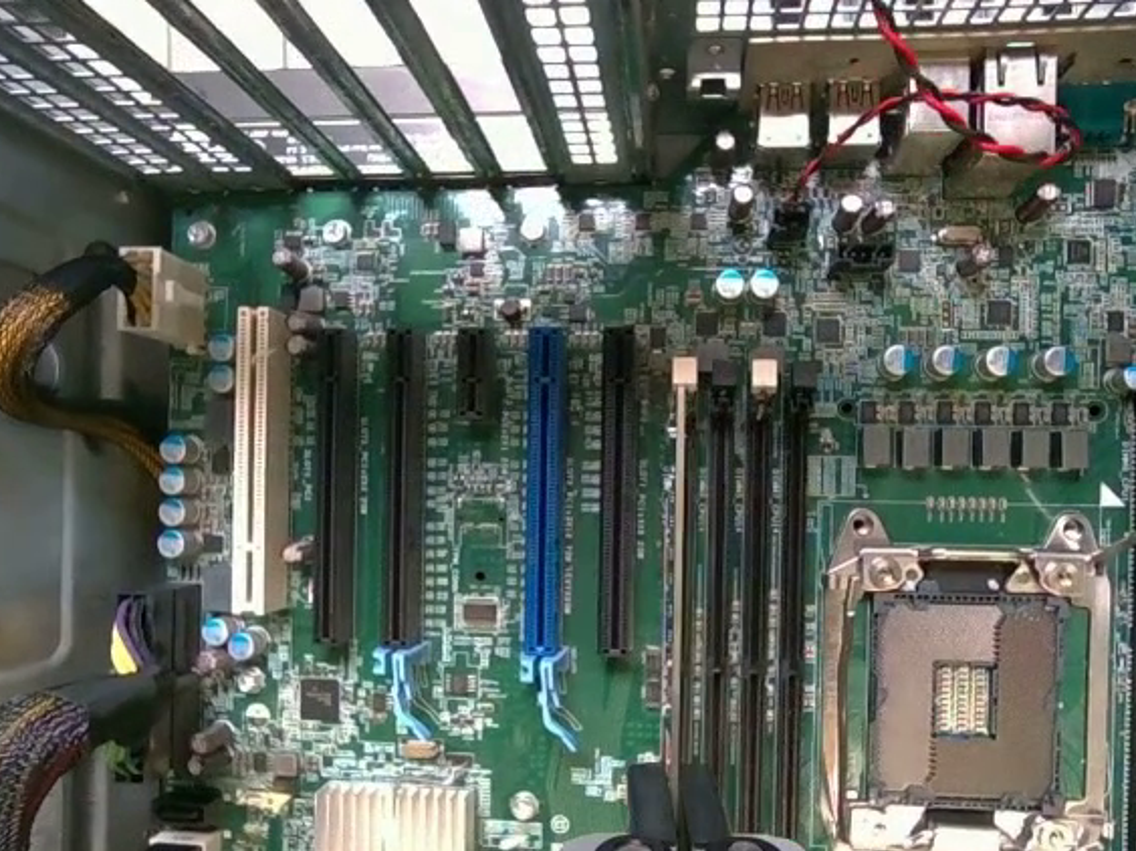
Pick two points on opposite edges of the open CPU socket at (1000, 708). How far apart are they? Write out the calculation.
Actual size: about 7.7 cm
Endpoints: (822, 706), (1109, 710)
Size in pixels = sqrt((1109 - 822)^2 + (710 - 706)^2) = 287 px
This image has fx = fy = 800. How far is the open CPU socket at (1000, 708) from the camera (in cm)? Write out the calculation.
Distance = focal length * actual size / size in pixels = 800 * 7.7 / 287 = 21.5 cm
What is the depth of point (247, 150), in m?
0.210
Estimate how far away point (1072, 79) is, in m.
0.200
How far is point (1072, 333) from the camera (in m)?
0.215
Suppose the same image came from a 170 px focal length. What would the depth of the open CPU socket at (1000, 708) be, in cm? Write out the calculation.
Distance = focal length * actual size / size in pixels = 170 * 7.7 / 287 = 4.6 cm
